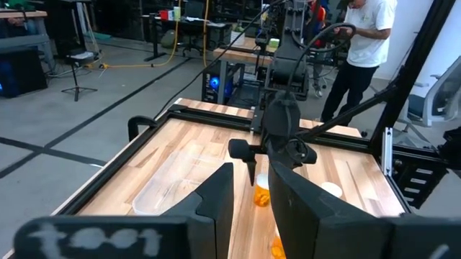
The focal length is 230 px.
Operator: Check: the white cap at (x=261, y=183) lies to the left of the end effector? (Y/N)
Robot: N
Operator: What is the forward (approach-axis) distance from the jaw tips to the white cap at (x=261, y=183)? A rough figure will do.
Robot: about 37 centimeters
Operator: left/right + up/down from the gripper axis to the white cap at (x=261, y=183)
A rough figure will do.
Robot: 6 centimeters right, then 24 centimeters down
